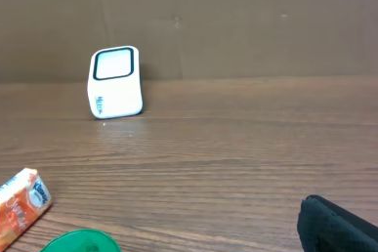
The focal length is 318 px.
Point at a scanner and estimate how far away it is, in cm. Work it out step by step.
Pixel: (115, 82)
Endpoints: (87, 85), (140, 80)
Span in pixels = sqrt((140 - 87)^2 + (85 - 80)^2) = 53 px
Actual span: about 9.1 cm
Distance from the camera = focal length * actual span / span in pixels = 318 * 9.1 / 53 = 54.6 cm
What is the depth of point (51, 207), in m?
0.37
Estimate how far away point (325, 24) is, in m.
0.53
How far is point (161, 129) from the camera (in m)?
0.49
